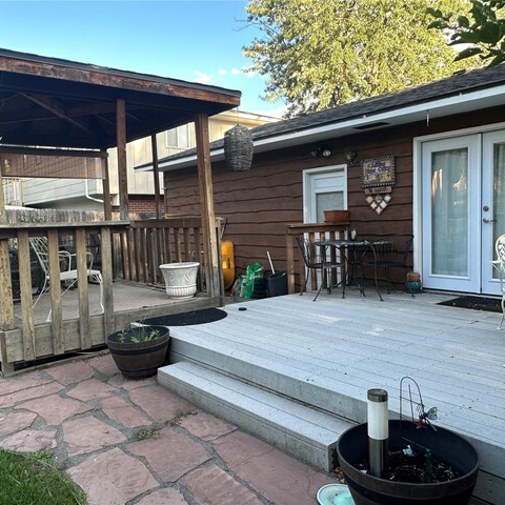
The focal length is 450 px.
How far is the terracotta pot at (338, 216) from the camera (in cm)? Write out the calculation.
Edges: (323, 216), (350, 216)
Physical span ≈ 33.4 cm
Apparent span = 350 - 323 = 27 px
Distance = focal length × physical span / apparent span = 450 × 33.4 / 27 = 556.7 cm
